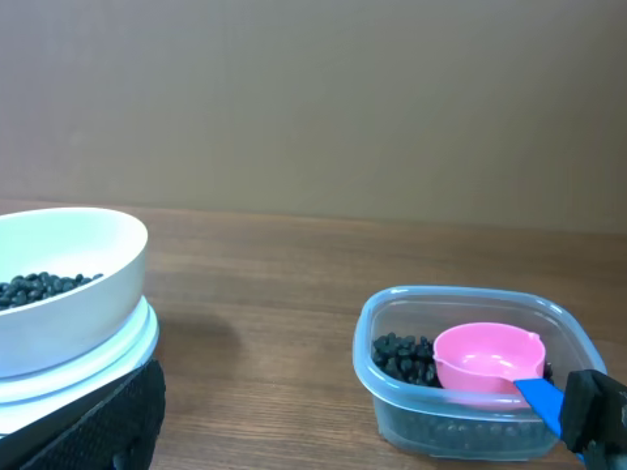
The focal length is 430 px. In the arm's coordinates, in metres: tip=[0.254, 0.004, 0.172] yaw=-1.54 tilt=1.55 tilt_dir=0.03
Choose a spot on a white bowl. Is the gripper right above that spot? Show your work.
White bowl: pixel (71, 240)
Going straight down, the gripper lands: below the picture
Offset right in the picture ≈ -0.266 m
Offset up in the picture ≈ 0.264 m
Picture right, in the arm's axes = (cos(yaw), sin(yaw)) = (cos(-1.54), sin(-1.54)) = (0.031, -1.000)
Picture up, in the arm's axes = (-sin(yaw), cos(yaw)) = (1.000, 0.031)
Move = offset right × picture right + offset up × picture up = -0.266 × (0.031, -1.000) + 0.264 × (1.000, 0.031) = (0.256, 0.274) m
Target = tip + move = (0.254, 0.004) + (0.256, 0.274) = (0.510, 0.278) m
Distance to move = √(0.256² + 0.274²) = 0.375 m
Lined up (within 0.02 m)? 0.375 ≥ 0.02, so no
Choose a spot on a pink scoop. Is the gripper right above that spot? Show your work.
Pink scoop: pixel (489, 354)
Going straight down, the gripper lands: below the picture
Offset right in the picture ≈ 0.092 m
Offset up in the picture ≈ 0.173 m
Picture right, in the arm's axes = (cos(yaw), sin(yaw)) = (cos(-1.54), sin(-1.54)) = (0.031, -1.000)
Picture up, in the arm's axes = (-sin(yaw), cos(yaw)) = (1.000, 0.031)
Move = offset right × picture right + offset up × picture up = 0.092 × (0.031, -1.000) + 0.173 × (1.000, 0.031) = (0.176, -0.087) m
Target = tip + move = (0.254, 0.004) + (0.176, -0.087) = (0.430, -0.083) m
Distance to move = √(0.176² + (-0.087)²) = 0.196 m
Lined up (within 0.02 m)? 0.196 ≥ 0.02, so no
